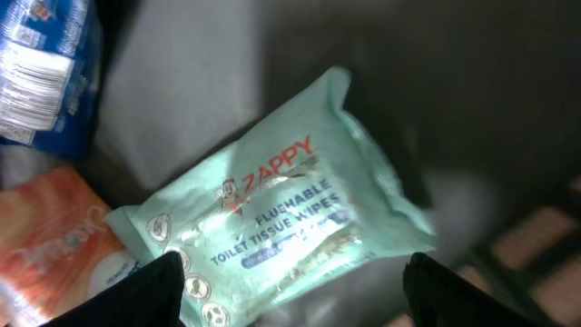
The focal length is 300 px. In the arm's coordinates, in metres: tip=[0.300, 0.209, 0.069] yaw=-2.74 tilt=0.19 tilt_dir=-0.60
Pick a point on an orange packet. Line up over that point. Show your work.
Orange packet: pixel (65, 259)
Going straight down, the gripper lands at: (295, 237)
Error right in the picture ≈ -0.096 m
Error up in the picture ≈ -0.014 m
Picture right, in the arm's axes = (cos(yaw), sin(yaw)) = (cos(-2.74), sin(-2.74)) = (-0.920, -0.391)
Picture up, in the arm's axes = (-sin(yaw), cos(yaw)) = (0.391, -0.920)
Move = error right · picture right + error up · picture up = -0.096 · (-0.920, -0.391) + (-0.014) · (0.391, -0.920) = (0.083, 0.050) m
New position = tip + move = (0.300, 0.209) + (0.083, 0.050) = (0.383, 0.259) m
Length of the move = √(0.083² + 0.050²) = 0.097 m
Lined up to begin with (within 0.02 m)? 0.097 ≥ 0.02, so no
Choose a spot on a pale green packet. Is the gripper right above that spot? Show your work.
Pale green packet: pixel (289, 209)
Going straight down, the gripper lands at: (295, 237)
Error right in the picture ≈ -0.003 m
Error up in the picture ≈ 0.012 m
Picture right, in the arm's axes = (cos(yaw), sin(yaw)) = (cos(-2.74), sin(-2.74)) = (-0.920, -0.391)
Picture up, in the arm's axes = (-sin(yaw), cos(yaw)) = (0.391, -0.920)
Move = error right · picture right + error up · picture up = -0.003 · (-0.920, -0.391) + 0.012 · (0.391, -0.920) = (0.007, -0.010) m
New position = tip + move = (0.300, 0.209) + (0.007, -0.010) = (0.307, 0.199) m
Length of the move = √(0.007² + (-0.010)²) = 0.012 m
Lined up (within 0.02 m)? 0.012 < 0.02, so yes
